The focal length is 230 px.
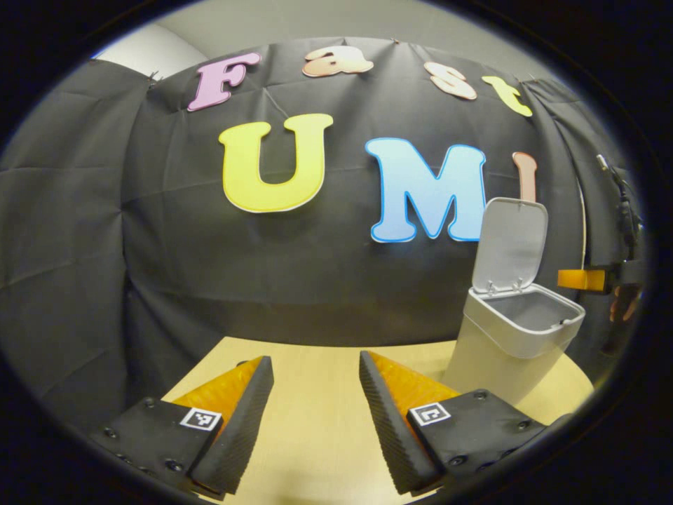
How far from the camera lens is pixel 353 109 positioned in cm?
57.3

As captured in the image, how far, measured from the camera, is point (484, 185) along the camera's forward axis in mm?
604

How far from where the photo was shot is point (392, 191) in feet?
1.949

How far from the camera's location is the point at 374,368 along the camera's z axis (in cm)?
11.6

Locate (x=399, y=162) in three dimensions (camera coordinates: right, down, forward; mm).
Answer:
(187, -293, 585)

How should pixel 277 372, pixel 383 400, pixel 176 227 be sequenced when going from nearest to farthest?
pixel 383 400
pixel 277 372
pixel 176 227

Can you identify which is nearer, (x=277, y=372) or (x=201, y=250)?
(x=277, y=372)

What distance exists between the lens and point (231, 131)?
563mm

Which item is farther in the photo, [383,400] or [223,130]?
[223,130]

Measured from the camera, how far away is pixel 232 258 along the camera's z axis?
0.617 meters

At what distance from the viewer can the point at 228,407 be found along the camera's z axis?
0.226 ft

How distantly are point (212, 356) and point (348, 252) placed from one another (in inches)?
22.20

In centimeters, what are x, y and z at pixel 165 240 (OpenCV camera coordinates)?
(-58.1, -5.3, 60.3)

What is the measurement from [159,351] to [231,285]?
57.2 cm

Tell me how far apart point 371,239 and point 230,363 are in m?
0.587

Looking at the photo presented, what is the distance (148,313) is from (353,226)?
868mm

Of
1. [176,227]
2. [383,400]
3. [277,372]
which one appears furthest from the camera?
[176,227]

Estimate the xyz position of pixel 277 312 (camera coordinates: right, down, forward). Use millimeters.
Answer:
(-175, 207, 641)

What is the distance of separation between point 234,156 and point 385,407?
72.5cm

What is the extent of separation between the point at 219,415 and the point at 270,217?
597 millimetres

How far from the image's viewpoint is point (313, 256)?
0.623 metres

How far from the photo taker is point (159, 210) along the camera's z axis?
59.0cm

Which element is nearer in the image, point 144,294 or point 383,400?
point 383,400
